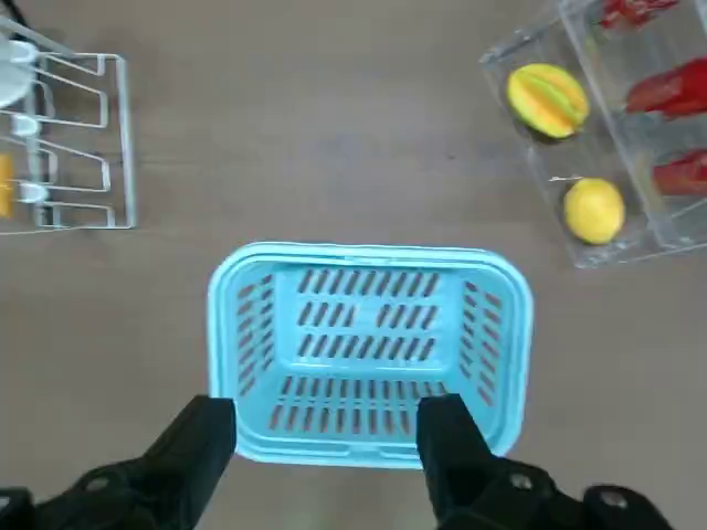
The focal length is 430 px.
Query: Photographed from the same distance, which would take up more pixels in the image, the flatter ribbed yellow fruit at [546, 96] or the basket at [333, 337]? Return JSON.
Result: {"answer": "the basket"}
Query: If both were moved onto an empty tray, which would take up less of its surface, the flatter ribbed yellow fruit at [546, 96] or the basket at [333, 337]? Return JSON.
Result: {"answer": "the flatter ribbed yellow fruit"}
